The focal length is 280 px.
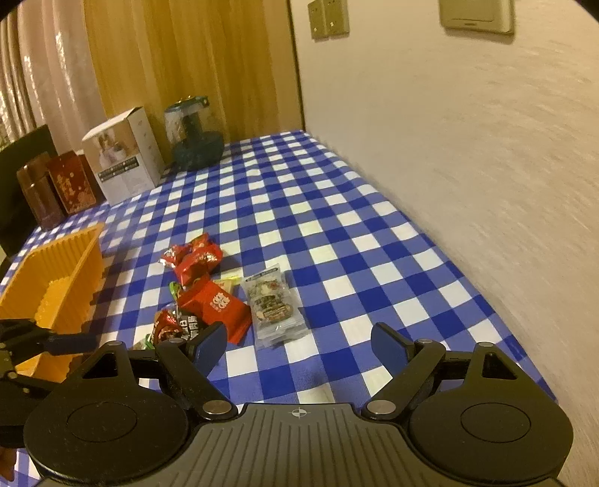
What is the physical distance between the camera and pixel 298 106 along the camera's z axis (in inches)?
26.78

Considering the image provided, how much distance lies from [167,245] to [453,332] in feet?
1.290

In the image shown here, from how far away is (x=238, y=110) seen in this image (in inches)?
25.35

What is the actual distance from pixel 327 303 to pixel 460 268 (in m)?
0.161

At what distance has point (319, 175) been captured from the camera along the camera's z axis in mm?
491

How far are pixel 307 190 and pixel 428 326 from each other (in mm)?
300

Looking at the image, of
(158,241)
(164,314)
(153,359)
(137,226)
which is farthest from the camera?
(137,226)

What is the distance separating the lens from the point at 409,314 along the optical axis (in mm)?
252

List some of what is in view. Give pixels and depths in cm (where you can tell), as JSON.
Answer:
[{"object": "orange tray", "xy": [56, 285]}, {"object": "cream wall", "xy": [449, 150], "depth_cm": 24.7}, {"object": "white box", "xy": [124, 154], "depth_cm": 49.5}, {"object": "dark green jar", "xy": [195, 139], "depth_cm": 55.4}]

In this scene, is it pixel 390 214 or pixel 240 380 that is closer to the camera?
pixel 240 380

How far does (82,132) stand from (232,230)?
152.7cm

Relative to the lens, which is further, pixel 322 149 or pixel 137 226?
pixel 322 149

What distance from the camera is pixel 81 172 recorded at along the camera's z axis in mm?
508

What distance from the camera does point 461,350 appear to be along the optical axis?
0.698ft

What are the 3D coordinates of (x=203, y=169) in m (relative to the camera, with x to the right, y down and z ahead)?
(-0.219, -0.208, 0.598)

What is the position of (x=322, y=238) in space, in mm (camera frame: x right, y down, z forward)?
(31, -27, 356)

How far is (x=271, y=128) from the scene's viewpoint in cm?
70.1

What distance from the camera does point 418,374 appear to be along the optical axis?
70 mm
